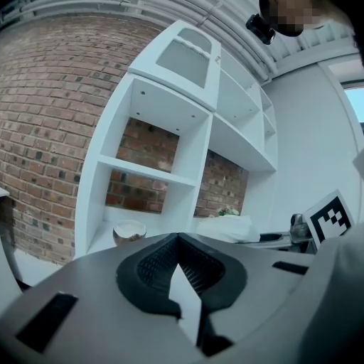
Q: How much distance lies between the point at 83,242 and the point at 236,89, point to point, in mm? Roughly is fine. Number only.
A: 883
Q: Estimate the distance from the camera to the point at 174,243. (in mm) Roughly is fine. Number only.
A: 95
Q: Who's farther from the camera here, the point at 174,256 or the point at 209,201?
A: point at 209,201
